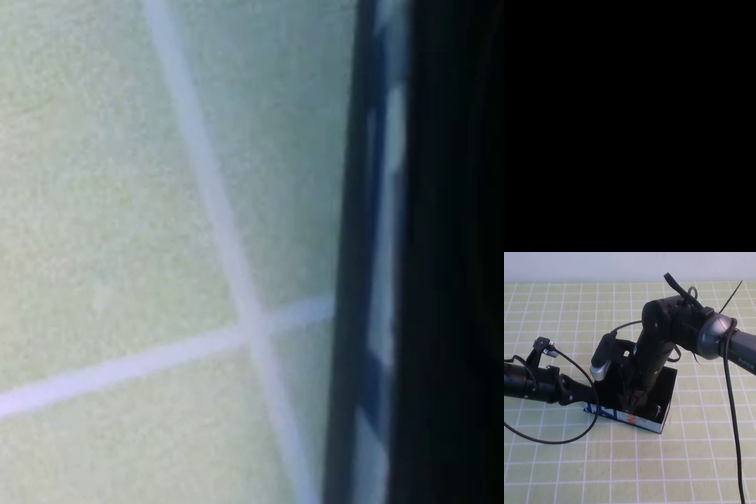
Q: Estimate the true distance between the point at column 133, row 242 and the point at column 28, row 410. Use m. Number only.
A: 0.023
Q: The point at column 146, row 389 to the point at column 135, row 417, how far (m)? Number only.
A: 0.004
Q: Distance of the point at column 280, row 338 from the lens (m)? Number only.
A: 0.150
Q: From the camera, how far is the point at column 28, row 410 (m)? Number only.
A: 0.151
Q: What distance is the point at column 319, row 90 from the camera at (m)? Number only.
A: 0.149
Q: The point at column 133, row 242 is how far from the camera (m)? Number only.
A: 0.150
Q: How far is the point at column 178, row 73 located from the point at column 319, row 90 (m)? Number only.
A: 0.016
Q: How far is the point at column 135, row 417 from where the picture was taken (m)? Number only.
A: 0.151
